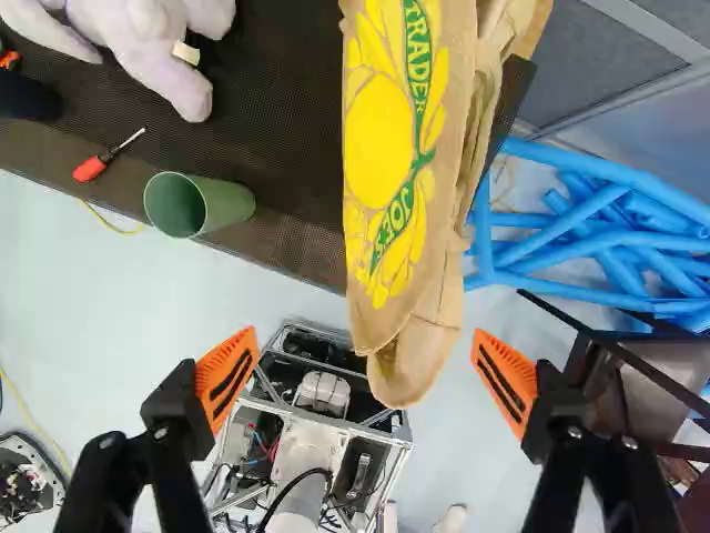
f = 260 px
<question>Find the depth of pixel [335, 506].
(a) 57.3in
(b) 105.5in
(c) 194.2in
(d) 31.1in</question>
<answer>d</answer>
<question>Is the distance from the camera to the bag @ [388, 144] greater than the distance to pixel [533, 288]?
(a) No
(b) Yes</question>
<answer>a</answer>
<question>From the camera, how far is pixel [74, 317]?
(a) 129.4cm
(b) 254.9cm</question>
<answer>a</answer>
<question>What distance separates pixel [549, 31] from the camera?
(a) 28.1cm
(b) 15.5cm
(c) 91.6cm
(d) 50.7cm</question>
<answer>d</answer>
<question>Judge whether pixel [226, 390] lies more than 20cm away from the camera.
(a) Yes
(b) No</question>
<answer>b</answer>
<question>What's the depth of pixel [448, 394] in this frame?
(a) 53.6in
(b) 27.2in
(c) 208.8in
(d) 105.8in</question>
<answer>a</answer>
